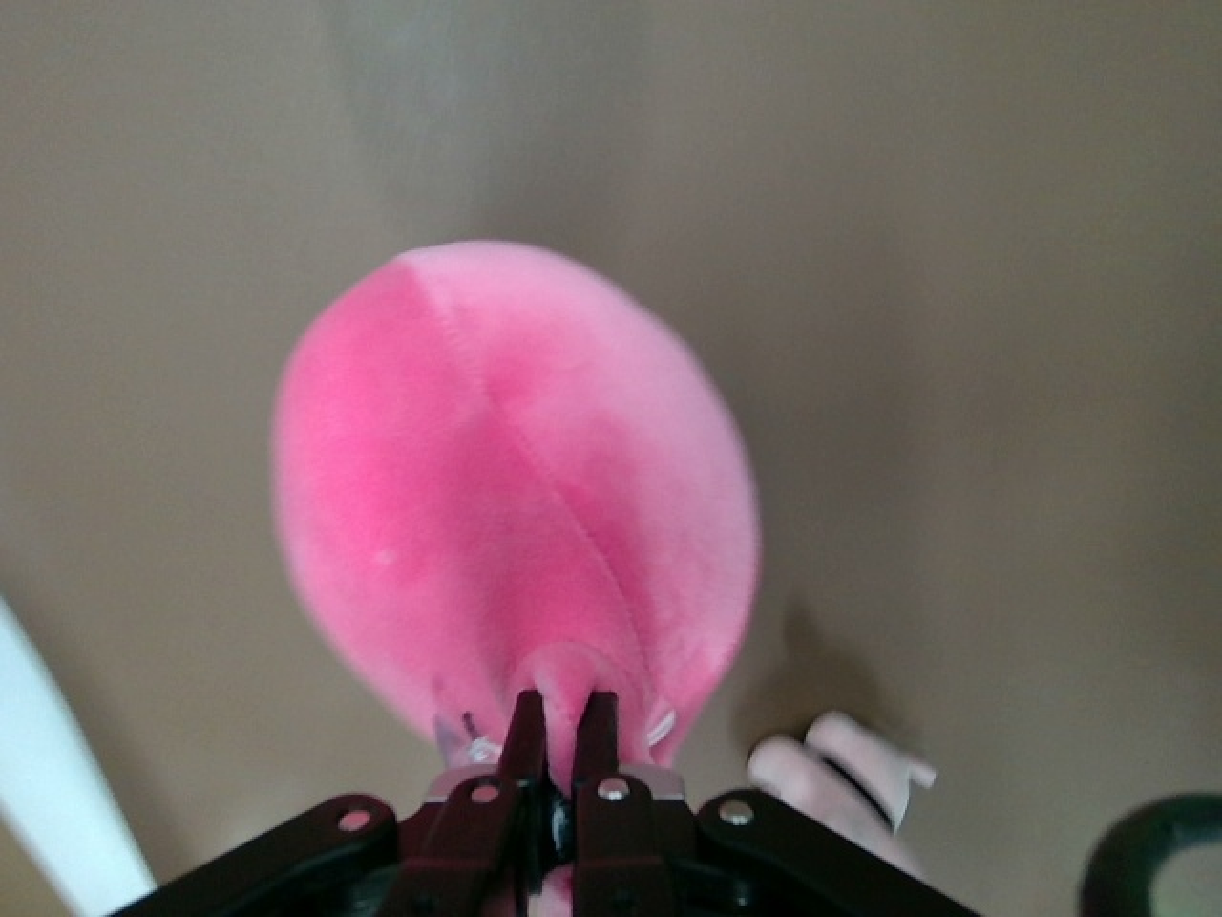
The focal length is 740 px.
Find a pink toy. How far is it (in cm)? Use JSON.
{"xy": [516, 501], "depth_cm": 20.2}
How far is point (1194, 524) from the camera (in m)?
0.573
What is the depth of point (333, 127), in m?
0.404
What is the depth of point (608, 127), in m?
0.421
